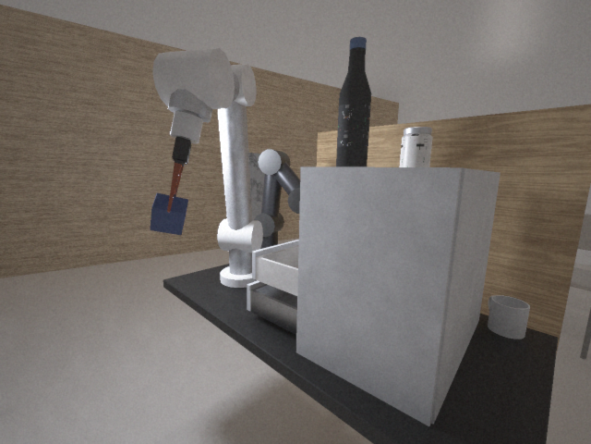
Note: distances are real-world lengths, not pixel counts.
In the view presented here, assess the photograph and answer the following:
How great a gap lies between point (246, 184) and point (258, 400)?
1096 millimetres

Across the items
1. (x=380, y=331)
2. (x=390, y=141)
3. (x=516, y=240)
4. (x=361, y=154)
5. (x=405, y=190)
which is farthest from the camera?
(x=390, y=141)

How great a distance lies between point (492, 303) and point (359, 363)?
0.427 m

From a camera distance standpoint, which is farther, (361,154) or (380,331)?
(361,154)

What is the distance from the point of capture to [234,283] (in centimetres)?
91.5

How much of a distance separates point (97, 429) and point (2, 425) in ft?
1.349

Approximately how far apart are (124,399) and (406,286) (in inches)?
61.40

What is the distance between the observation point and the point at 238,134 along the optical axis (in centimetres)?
82.8

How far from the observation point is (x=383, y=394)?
475 mm

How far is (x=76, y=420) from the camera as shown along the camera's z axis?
124.4 cm

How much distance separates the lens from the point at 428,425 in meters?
0.431

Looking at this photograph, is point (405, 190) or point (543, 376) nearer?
point (405, 190)

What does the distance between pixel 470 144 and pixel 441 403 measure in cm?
86.0

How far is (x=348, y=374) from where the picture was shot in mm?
517

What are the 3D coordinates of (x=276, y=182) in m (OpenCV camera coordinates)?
(-0.074, -0.153, 1.105)

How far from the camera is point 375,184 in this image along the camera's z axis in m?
0.441

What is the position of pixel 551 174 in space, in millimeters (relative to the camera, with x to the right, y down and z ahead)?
(773, -143, 855)

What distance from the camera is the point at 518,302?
706 millimetres

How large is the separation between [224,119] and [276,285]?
0.492m

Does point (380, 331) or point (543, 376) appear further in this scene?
point (543, 376)

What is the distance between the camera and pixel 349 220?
0.478 metres

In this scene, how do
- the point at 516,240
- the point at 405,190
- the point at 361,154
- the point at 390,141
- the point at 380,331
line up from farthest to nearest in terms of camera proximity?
1. the point at 390,141
2. the point at 516,240
3. the point at 361,154
4. the point at 380,331
5. the point at 405,190

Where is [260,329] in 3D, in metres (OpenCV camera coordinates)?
(-0.083, 0.259, 0.683)
